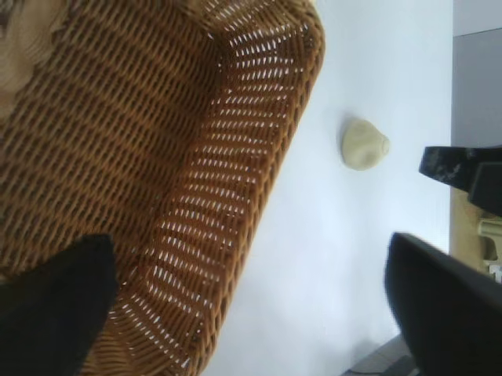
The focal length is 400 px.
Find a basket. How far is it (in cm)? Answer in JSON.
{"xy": [149, 132], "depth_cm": 29.7}
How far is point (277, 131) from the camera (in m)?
0.275
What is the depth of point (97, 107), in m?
0.274
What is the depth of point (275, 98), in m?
0.289
